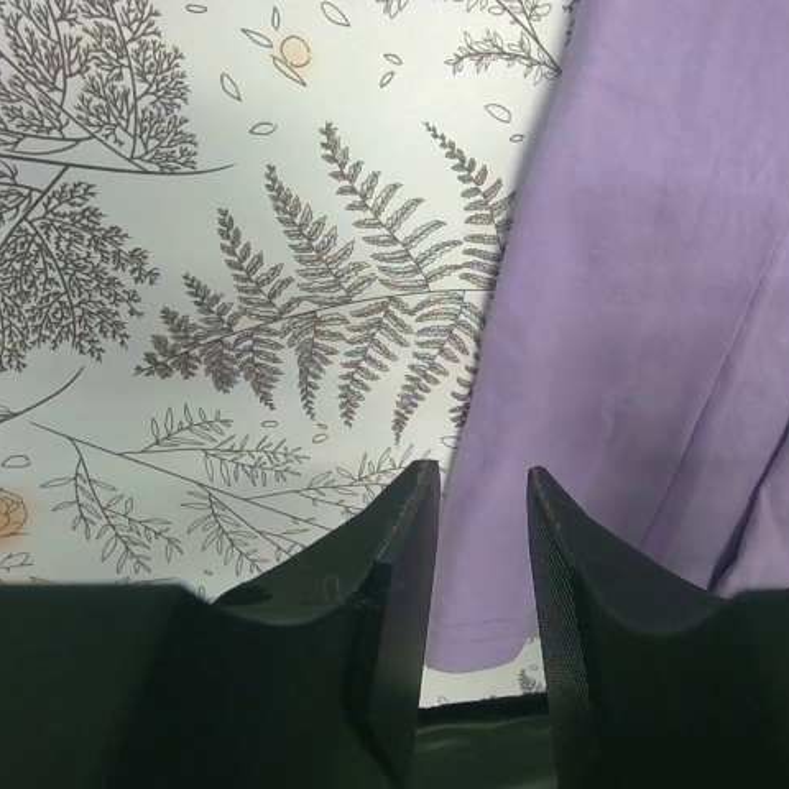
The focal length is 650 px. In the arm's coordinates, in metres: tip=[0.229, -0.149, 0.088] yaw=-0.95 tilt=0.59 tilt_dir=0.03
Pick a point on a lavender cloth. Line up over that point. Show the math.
Lavender cloth: at (732, 152)
Where the gripper would land: (402, 374)
Offset right in the image: about 0.117 m
Offset up in the image: about 0.069 m
Image right, in the arm's axes = (cos(yaw), sin(yaw)) = (cos(-0.95), sin(-0.95)) = (0.582, -0.813)
Image up, in the arm's axes = (-sin(yaw), cos(yaw)) = (0.813, 0.582)
Move = offset right * image right + offset up * image up = 0.117 * (0.582, -0.813) + 0.069 * (0.813, 0.582) = (0.124, -0.055) m
Goal = tip + move = (0.229, -0.149) + (0.124, -0.055) = (0.353, -0.204) m
Length of the move = sqrt(0.124^2 + (-0.055)^2) = 0.136 m
Lined up before moving (within 0.02 m)? 0.136 >= 0.02, so no
